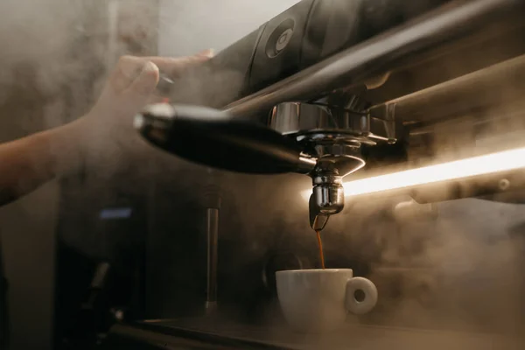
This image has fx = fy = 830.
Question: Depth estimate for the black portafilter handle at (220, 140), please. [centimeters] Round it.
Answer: 52 centimeters.

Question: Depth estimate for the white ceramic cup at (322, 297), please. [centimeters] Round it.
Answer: 69 centimeters.

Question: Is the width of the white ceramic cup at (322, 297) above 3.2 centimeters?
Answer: Yep.

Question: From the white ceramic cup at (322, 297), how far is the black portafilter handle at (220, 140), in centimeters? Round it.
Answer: 22 centimeters.

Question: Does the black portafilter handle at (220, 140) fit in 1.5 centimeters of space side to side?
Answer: Nope.

